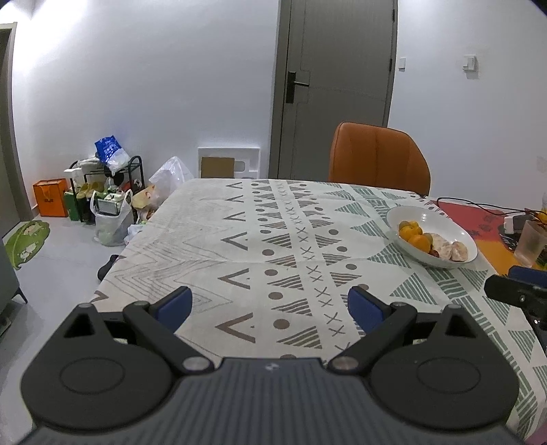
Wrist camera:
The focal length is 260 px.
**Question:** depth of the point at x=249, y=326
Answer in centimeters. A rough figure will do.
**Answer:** I'd estimate 27 cm.

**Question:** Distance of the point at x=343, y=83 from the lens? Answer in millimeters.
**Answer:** Somewhere near 1568 mm.

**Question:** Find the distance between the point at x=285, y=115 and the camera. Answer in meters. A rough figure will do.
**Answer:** Somewhere near 1.68 m.

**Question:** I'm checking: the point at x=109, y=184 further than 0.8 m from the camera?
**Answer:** Yes

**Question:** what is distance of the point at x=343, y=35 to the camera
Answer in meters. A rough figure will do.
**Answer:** Approximately 1.38 m.

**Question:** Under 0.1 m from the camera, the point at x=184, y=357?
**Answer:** Yes

